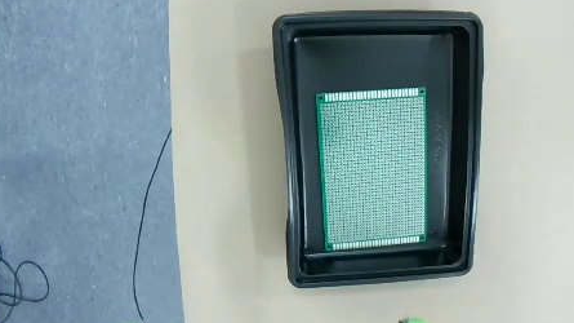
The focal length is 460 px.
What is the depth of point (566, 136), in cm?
32.7
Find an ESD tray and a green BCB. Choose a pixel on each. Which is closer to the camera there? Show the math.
ESD tray: at (377, 22), depth: about 27.6 cm
Green BCB: at (374, 168), depth: about 33.3 cm
Depths: 27.6 < 33.3
Answer: ESD tray
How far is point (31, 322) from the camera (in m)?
1.411
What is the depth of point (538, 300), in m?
0.368
